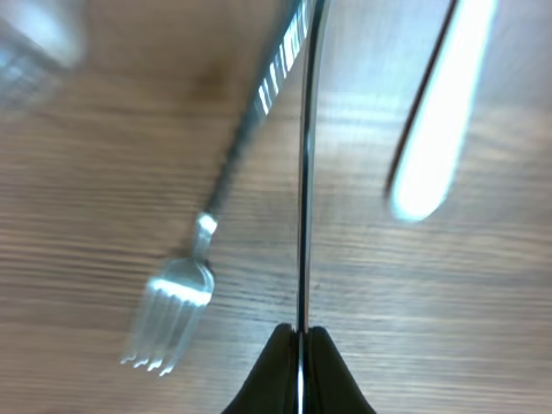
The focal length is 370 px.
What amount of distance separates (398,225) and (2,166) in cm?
16.2

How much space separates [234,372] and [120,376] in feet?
0.179

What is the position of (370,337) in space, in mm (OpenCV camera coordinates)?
(45, 62, 173)

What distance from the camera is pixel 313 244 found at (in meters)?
0.160

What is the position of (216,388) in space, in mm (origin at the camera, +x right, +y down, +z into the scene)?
(-28, 89, 184)

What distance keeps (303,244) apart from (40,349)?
13.2cm

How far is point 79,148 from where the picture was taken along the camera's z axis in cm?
15.2

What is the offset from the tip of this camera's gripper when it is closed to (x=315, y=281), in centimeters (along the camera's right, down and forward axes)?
(1.2, -0.1, 7.0)

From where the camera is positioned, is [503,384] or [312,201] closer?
[312,201]

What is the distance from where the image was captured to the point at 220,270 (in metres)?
0.165

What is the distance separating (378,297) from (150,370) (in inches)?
4.49

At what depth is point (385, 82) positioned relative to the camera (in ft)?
0.459

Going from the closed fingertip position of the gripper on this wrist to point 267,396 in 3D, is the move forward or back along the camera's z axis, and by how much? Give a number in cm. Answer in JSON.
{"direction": "back", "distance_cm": 3.4}

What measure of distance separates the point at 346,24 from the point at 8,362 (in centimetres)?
21.1

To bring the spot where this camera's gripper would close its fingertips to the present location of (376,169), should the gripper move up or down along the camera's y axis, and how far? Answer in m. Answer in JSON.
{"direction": "up", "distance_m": 0.049}

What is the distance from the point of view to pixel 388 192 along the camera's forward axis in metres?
0.152

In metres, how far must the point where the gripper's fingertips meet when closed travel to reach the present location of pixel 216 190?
0.078

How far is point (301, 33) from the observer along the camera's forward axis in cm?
13.6

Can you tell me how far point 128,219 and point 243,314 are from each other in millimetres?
65

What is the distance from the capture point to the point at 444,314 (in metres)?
0.168

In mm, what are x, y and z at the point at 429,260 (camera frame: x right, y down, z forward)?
(68, 24, 160)

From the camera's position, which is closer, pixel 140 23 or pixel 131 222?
pixel 140 23

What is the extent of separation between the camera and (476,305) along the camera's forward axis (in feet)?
0.545

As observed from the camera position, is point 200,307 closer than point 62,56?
No

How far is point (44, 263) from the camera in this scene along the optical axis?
16.7cm
